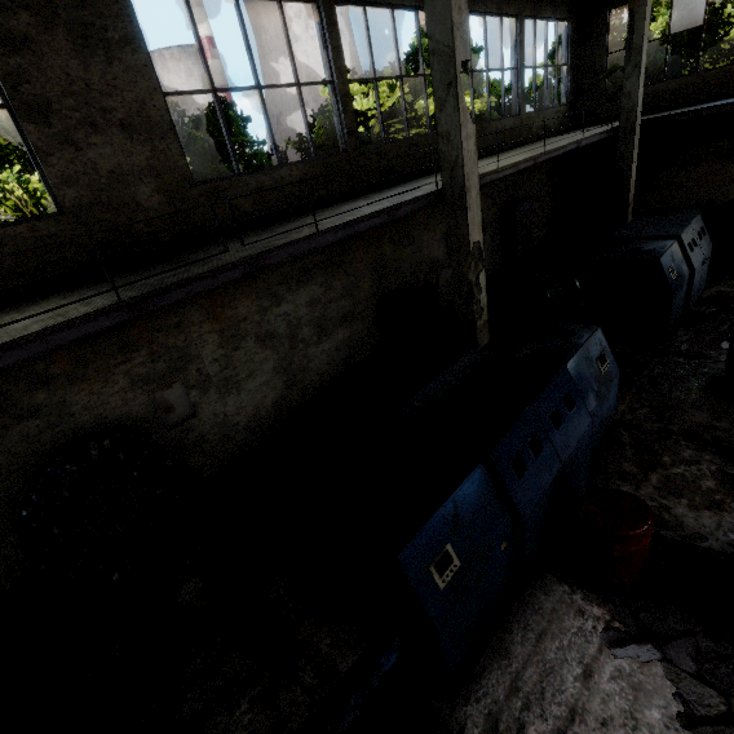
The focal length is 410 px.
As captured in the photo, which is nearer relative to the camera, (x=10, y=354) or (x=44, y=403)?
(x=10, y=354)

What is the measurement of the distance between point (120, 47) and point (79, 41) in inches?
20.6

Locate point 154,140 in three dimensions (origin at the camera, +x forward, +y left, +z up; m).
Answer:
(6.31, 3.26, 3.46)

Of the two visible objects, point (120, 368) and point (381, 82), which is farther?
point (381, 82)

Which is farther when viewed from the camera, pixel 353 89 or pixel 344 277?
pixel 353 89

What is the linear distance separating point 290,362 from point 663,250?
27.6ft

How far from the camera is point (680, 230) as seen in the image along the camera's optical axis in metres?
9.89

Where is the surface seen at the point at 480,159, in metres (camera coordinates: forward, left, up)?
(12.68, -3.37, 6.22)

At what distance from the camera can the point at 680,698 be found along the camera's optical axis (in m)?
3.75

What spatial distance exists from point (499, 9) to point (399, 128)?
6.08m

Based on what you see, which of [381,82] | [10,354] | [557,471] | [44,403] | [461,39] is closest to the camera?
[10,354]

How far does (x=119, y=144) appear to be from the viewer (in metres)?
5.99

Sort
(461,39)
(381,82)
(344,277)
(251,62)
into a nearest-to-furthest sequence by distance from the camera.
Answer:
(461,39) < (251,62) < (344,277) < (381,82)

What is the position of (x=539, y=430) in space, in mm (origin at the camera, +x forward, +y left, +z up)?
(4985, -2050, -769)

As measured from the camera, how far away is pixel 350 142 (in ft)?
29.8

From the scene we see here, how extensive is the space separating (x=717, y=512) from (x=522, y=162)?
7794 mm

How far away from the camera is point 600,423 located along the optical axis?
6.46 meters

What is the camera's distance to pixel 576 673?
13.3 feet

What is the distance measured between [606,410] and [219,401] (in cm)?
672

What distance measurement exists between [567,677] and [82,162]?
8520 mm

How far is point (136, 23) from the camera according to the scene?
5.90 meters

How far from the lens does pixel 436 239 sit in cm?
1190

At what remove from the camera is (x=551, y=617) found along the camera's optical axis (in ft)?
15.0
